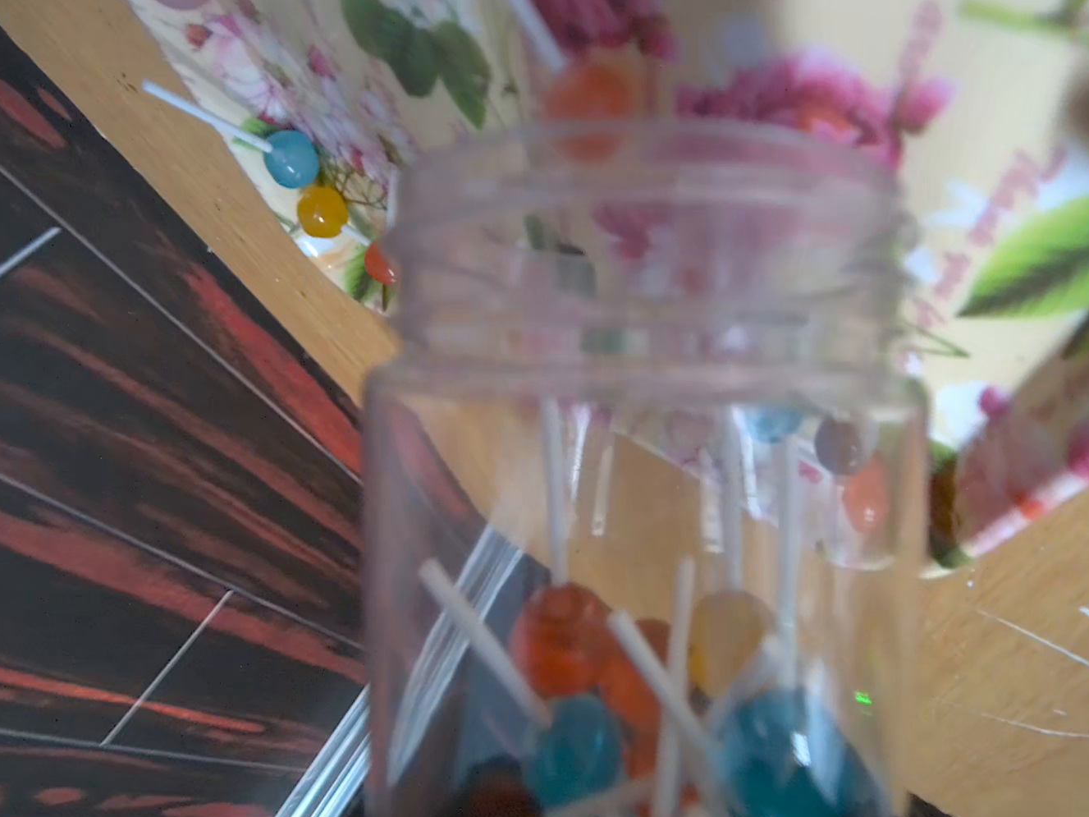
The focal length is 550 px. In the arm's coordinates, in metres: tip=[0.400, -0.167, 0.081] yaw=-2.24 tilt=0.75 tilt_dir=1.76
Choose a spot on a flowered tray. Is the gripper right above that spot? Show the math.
Flowered tray: at (958, 39)
Going straight down, the gripper lands at: (779, 405)
Offset right in the picture ≈ 0.002 m
Offset up in the picture ≈ 0.076 m
Picture right, in the arm's axes = (cos(yaw), sin(yaw)) = (cos(-2.24), sin(-2.24)) = (-0.620, -0.784)
Picture up, in the arm's axes = (-sin(yaw), cos(yaw)) = (0.784, -0.620)
Move = offset right × picture right + offset up × picture up = 0.002 × (-0.620, -0.784) + 0.076 × (0.784, -0.620) = (0.058, -0.049) m
Goal = tip + move = (0.400, -0.167) + (0.058, -0.049) = (0.458, -0.216) m
Distance to move = √(0.058² + (-0.049)²) = 0.076 m
Lined up (within 0.02 m)? 0.076 ≥ 0.02, so no
